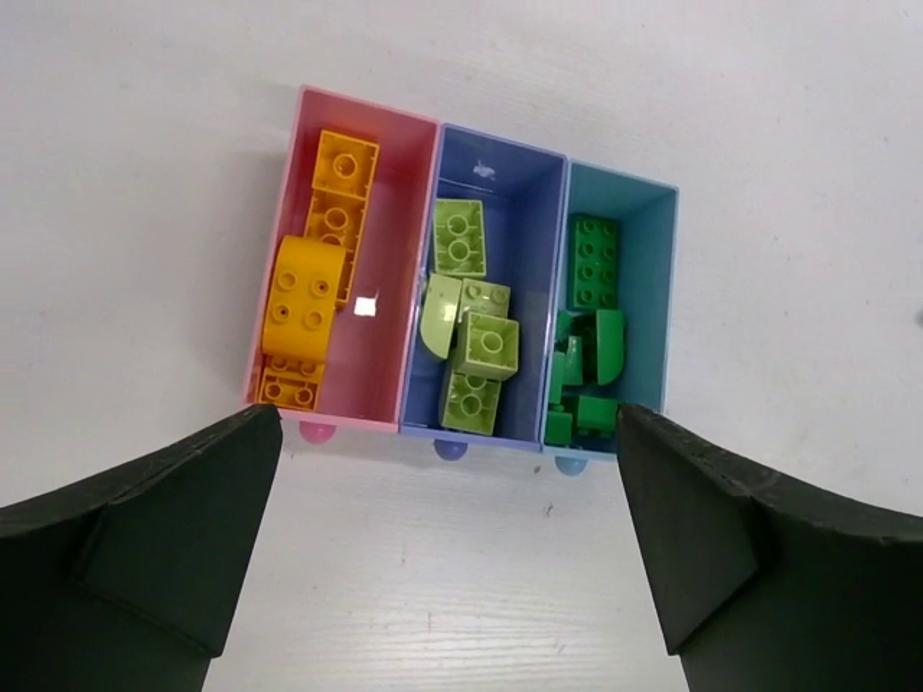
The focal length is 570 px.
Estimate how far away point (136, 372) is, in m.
0.31
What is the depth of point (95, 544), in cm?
7.9
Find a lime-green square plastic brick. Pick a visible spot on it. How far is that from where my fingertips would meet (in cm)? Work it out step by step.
Where the fingertips would meet: pixel (443, 415), depth ~ 14.9 cm
Lime-green square plastic brick: pixel (488, 339), depth ~ 32.7 cm
Forward = object depth - fingertip depth = 32.7 - 14.9 = 17.8 cm
Right of the fingertips ~ 1.9 cm
Down from the fingertips ~ -2.5 cm
Total distance = sqrt(forward**2 + right**2 + down**2) = sqrt(17.8**2 + 1.9**2 + (-2.5)**2) = 18.1 cm
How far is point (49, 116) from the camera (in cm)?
31.2
